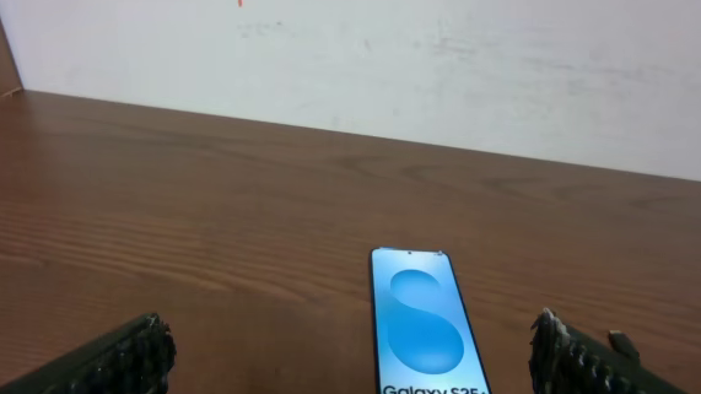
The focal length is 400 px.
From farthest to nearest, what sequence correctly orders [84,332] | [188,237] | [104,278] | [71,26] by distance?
[71,26]
[188,237]
[104,278]
[84,332]

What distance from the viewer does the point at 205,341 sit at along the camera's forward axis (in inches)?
10.96

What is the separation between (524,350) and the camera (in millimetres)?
297

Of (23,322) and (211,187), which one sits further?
(211,187)

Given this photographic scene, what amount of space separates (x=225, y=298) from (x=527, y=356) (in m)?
0.234

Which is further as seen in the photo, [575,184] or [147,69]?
[147,69]

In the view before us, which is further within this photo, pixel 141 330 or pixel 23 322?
pixel 23 322

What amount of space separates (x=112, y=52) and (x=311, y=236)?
44.2 cm

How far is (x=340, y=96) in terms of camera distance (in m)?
0.588

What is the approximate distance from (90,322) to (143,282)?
0.045m

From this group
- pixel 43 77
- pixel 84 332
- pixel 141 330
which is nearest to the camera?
pixel 141 330

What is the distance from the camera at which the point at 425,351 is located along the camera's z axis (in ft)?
0.916

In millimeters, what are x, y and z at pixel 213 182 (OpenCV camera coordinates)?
(-156, -17, 455)

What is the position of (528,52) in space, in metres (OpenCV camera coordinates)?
(0.241, -0.196, 0.535)

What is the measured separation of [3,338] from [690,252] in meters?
0.633

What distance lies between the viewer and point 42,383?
64mm

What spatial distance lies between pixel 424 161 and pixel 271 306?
1.071 ft

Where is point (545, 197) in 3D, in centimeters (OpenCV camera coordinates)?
(25.1, 0.0, 50.7)

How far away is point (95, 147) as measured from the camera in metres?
0.497

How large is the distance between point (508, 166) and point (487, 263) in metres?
0.239

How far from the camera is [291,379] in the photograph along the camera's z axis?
0.853ft

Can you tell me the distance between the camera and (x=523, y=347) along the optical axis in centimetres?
29.9

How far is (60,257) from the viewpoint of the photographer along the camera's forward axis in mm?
332
